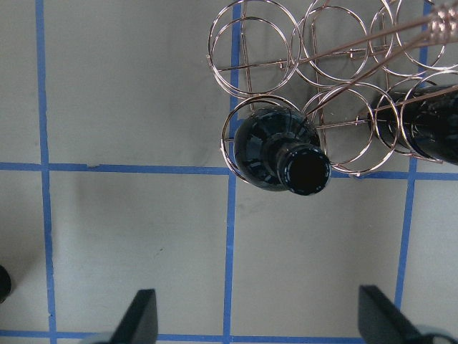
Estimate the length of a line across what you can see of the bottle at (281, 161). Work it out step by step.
Actual size ≈ 6.7 cm
Endpoints: (277, 190), (289, 108)
Size in pixels = √((289 − 277)² + (190 − 108)²) = 83 px
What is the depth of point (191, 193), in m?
0.44
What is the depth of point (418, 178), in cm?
43.7
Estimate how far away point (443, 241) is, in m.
0.45
